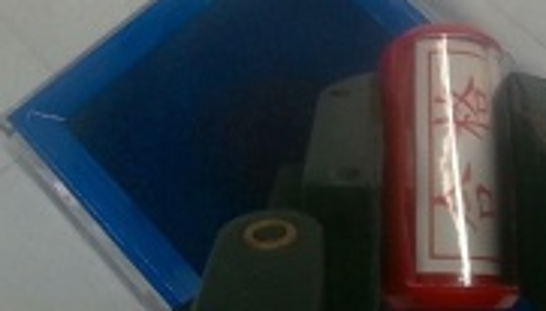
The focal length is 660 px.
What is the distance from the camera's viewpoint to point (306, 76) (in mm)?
149

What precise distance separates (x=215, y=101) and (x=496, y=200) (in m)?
0.077

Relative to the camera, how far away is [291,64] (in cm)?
15.0

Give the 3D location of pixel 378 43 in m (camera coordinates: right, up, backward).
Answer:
(0.025, 0.026, -0.150)

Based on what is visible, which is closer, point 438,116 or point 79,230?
point 438,116

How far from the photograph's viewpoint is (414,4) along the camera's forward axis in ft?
0.500

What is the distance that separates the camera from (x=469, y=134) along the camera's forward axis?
0.297 feet

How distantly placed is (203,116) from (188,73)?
11mm

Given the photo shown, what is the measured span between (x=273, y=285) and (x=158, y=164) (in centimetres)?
8.6

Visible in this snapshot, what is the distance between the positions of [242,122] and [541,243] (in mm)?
82

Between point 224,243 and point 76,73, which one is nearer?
point 224,243

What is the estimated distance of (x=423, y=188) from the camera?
0.089m

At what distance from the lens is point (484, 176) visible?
0.089 meters

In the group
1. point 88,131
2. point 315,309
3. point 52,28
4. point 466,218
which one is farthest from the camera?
point 52,28

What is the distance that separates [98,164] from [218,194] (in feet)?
0.085

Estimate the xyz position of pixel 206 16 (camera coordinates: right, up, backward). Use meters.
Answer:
(-0.015, 0.032, -0.154)

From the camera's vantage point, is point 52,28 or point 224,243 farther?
point 52,28

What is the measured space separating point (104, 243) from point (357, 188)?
0.095 metres

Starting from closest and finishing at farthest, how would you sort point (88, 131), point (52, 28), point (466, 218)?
point (466, 218) → point (88, 131) → point (52, 28)

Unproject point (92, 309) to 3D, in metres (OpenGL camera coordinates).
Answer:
(-0.038, -0.033, -0.156)

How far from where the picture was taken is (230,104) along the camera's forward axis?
14.9 centimetres

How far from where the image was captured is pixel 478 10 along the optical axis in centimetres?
16.5

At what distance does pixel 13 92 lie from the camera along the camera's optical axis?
170mm
